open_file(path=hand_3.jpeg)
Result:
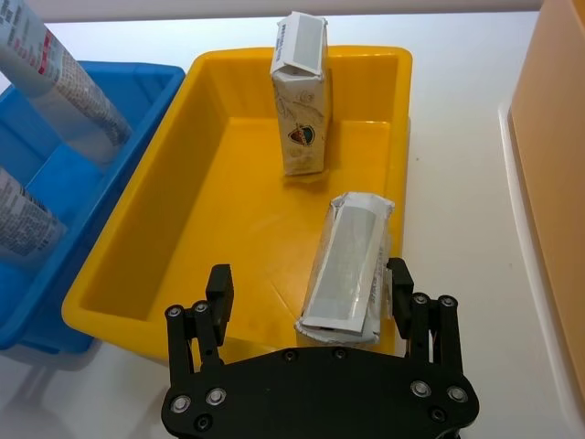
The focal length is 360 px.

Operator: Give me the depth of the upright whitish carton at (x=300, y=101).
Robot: Estimated at 244 mm.
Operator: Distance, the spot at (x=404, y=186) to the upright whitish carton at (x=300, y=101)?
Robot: Around 90 mm, point to point.
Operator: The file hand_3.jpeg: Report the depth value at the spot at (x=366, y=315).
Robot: 133 mm.
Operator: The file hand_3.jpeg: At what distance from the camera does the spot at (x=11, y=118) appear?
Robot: Somewhere near 320 mm.
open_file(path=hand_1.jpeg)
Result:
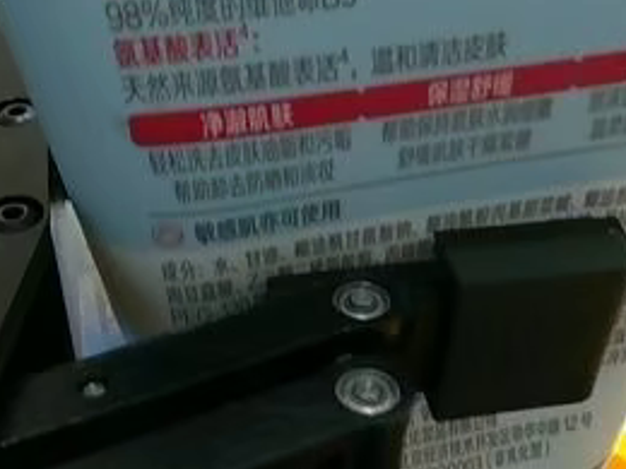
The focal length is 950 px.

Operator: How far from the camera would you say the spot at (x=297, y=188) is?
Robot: 83 mm or so.
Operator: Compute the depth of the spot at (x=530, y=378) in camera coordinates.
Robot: 94 mm from the camera.
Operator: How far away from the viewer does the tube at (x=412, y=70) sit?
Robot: 78 mm from the camera.
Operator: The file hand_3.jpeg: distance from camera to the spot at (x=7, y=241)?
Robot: That's 240 mm.
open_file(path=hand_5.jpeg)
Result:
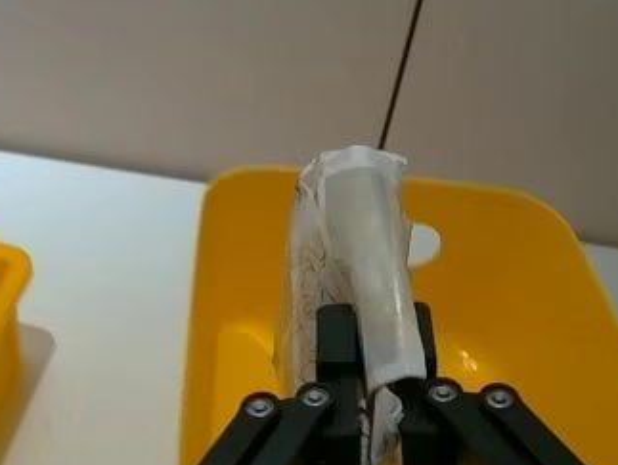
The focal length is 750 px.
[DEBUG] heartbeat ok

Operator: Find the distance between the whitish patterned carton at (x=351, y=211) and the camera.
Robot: Looks like 169 mm.
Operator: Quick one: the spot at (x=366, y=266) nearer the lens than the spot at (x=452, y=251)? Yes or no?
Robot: Yes.
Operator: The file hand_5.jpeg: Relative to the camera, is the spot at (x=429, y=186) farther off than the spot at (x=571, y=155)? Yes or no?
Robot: No.
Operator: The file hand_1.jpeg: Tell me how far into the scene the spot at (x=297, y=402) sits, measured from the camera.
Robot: The camera is 82 mm from the spot at (x=297, y=402).
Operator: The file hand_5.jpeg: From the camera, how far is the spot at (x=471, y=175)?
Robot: The spot at (x=471, y=175) sits about 571 mm away.
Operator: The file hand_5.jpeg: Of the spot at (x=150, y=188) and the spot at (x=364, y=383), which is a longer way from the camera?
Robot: Farther: the spot at (x=150, y=188)
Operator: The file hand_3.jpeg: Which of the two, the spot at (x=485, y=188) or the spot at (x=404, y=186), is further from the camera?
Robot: The spot at (x=485, y=188) is the more distant one.
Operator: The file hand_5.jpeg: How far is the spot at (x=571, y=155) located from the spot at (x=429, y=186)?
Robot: About 207 mm, straight-line.
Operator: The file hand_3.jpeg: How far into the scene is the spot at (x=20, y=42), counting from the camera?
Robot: Estimated at 211 mm.
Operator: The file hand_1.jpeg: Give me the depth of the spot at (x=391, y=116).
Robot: It's 81 mm away.
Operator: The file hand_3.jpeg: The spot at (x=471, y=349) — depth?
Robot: The spot at (x=471, y=349) sits about 226 mm away.
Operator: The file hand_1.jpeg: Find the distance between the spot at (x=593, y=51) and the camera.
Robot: About 80 mm.
